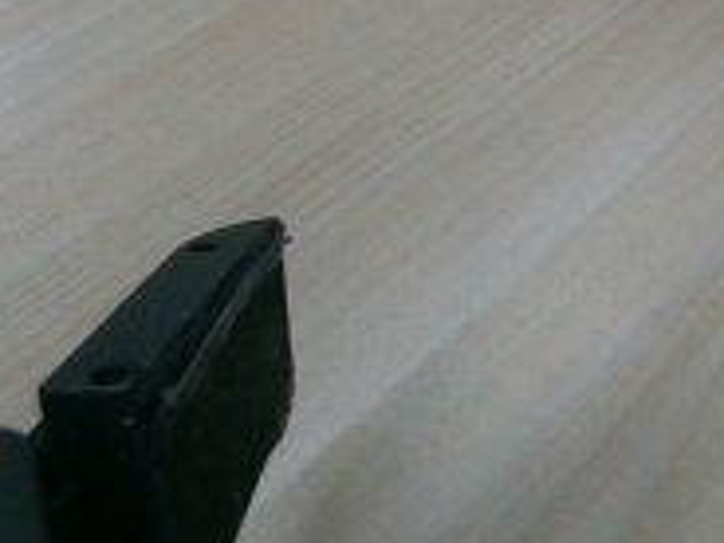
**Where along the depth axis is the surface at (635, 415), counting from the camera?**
12.6 cm or so.

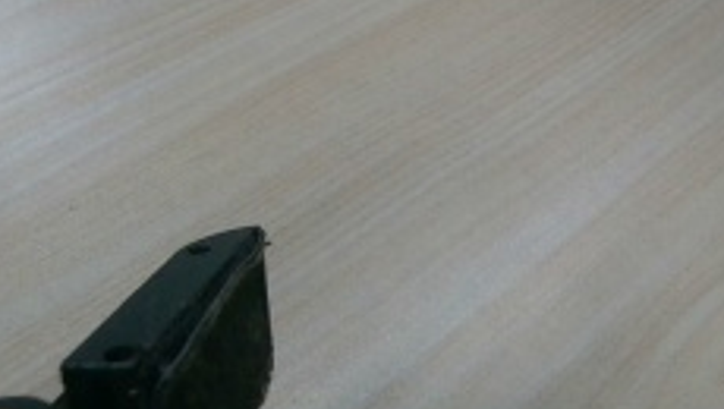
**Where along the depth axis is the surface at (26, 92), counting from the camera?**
17.8 cm or so.

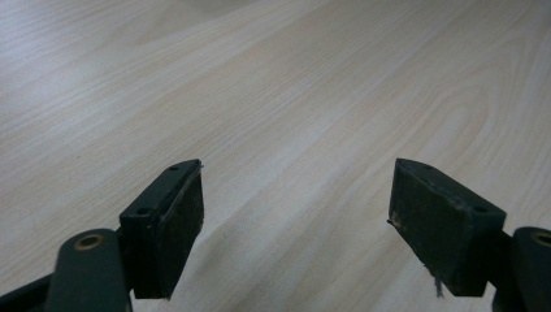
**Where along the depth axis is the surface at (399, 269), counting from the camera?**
11.8 cm or so.

